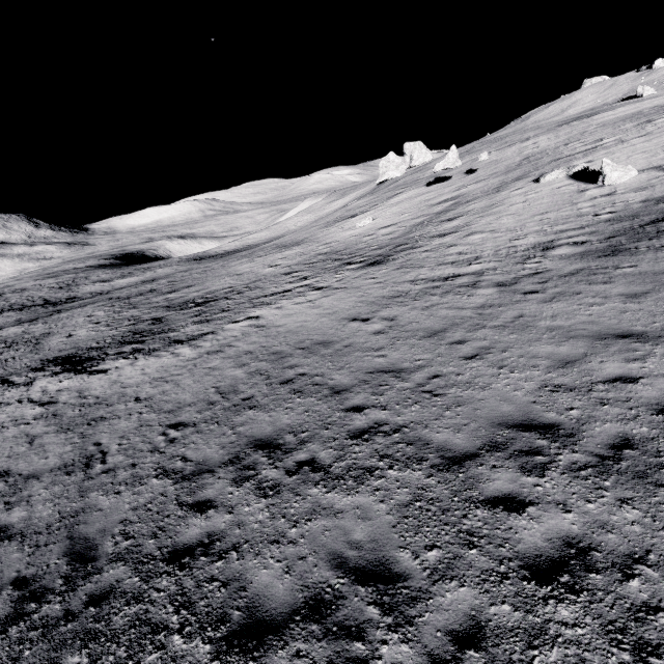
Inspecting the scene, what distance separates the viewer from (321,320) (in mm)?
15992

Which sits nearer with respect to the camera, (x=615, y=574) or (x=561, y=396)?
(x=615, y=574)

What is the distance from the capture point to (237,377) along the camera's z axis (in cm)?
1255

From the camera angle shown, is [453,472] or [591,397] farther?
[591,397]

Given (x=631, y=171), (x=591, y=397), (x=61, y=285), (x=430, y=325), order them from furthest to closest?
1. (x=61, y=285)
2. (x=631, y=171)
3. (x=430, y=325)
4. (x=591, y=397)

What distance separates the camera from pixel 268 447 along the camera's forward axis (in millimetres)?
8203

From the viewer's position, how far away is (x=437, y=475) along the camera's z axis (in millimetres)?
6102

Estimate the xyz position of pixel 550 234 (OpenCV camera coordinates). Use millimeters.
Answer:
(10977, -4876, 16688)

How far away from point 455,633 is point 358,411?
493 centimetres

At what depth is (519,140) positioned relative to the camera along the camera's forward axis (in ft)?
147

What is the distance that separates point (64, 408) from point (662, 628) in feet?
58.6

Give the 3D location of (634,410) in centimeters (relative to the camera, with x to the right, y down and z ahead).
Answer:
(567, 147, 622)

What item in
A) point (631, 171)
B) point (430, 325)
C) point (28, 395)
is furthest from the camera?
point (631, 171)

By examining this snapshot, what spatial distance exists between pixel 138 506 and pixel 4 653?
2.62 m

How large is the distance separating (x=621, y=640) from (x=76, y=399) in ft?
58.5

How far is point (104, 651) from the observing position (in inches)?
188

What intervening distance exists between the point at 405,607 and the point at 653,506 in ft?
12.3

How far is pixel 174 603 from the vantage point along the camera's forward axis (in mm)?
5180

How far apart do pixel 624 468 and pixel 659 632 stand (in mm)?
2335

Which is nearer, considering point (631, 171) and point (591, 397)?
point (591, 397)

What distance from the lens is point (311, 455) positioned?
751cm

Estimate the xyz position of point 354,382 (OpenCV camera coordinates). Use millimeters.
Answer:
(670, 1511, 9969)

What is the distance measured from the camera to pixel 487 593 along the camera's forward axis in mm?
4246
